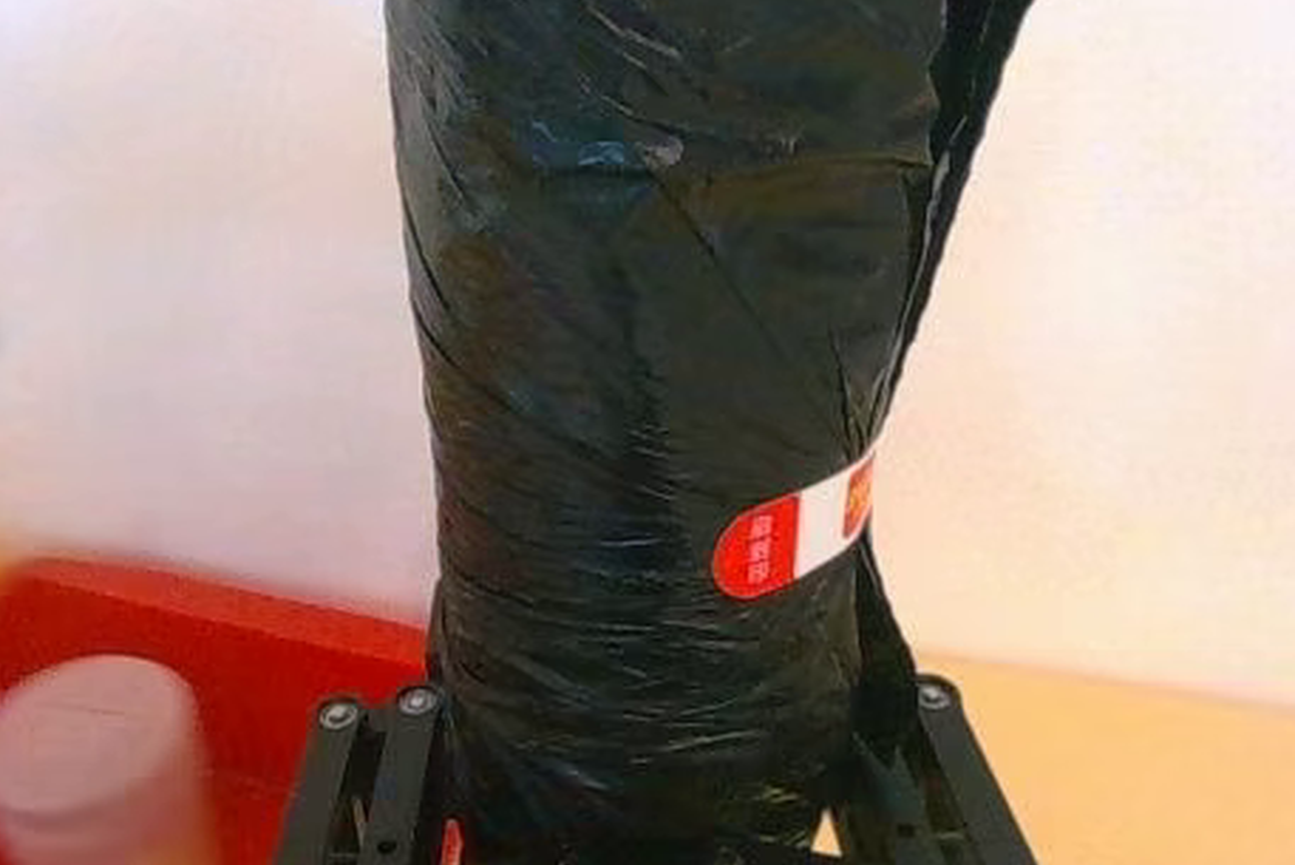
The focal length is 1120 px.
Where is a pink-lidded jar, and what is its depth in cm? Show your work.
Pixel: (83, 758)
Edges: (2, 850), (209, 815)
Size in pixels = sqrt((209 - 2)^2 + (850 - 815)^2) = 210 px
Actual size: about 4.9 cm
Depth = focal length * actual size / size in pixels = 1120 * 4.9 / 210 = 26.1 cm
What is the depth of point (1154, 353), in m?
0.241
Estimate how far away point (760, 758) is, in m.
0.115
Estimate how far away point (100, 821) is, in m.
0.260
